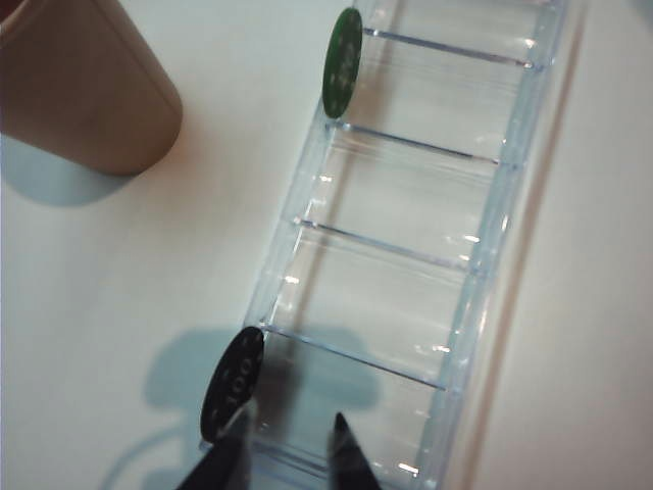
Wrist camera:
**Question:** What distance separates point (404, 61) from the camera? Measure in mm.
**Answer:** Approx. 193 millimeters

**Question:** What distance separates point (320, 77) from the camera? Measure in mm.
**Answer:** Approx. 196 millimeters

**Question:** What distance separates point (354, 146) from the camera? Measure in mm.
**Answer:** Approx. 188 millimeters

